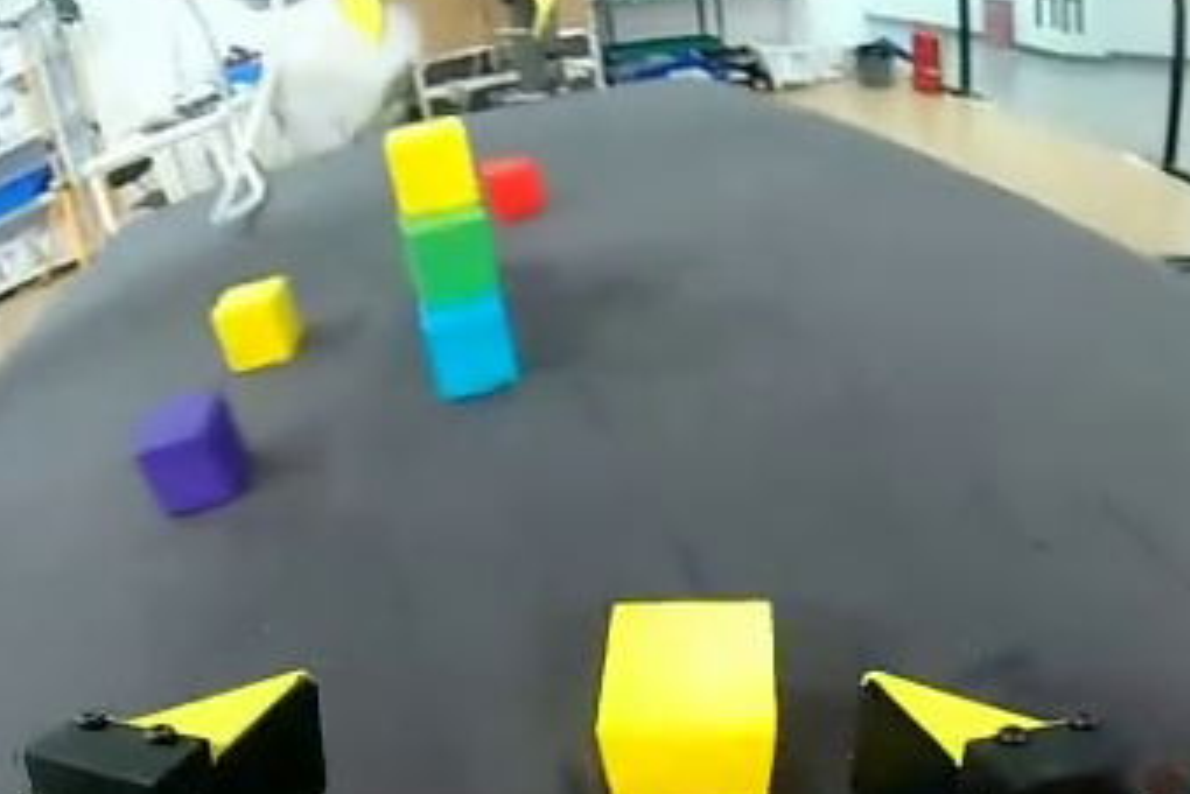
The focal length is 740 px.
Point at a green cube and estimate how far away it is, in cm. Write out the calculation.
Pixel: (446, 250)
Opposite edges: (410, 265), (496, 250)
Size in the image = sqrt((496 - 410)^2 + (265 - 250)^2) = 87 px
True size ≈ 3.1 cm
Distance = focal length * true size / size in the image = 740 * 3.1 / 87 = 26.4 cm
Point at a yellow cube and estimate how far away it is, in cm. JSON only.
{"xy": [687, 680], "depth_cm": 12.0}
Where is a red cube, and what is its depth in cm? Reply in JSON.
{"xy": [509, 180], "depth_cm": 41.7}
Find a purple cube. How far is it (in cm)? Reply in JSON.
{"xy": [190, 442], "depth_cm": 21.5}
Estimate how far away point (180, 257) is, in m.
0.50
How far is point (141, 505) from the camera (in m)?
0.23
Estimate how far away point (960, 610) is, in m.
0.16
